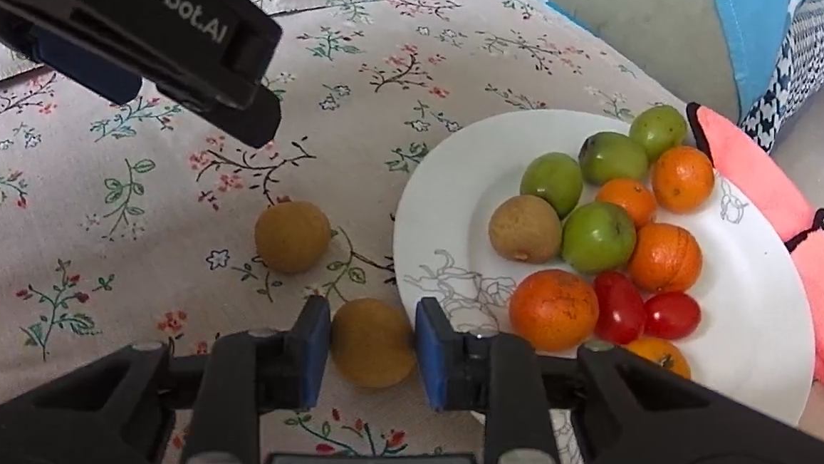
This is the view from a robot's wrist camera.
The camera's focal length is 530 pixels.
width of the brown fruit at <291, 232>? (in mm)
28
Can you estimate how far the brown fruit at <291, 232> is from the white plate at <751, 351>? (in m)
0.201
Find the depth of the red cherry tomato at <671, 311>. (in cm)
17.7
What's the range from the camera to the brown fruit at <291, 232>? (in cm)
19.0
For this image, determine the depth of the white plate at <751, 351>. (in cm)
17.7
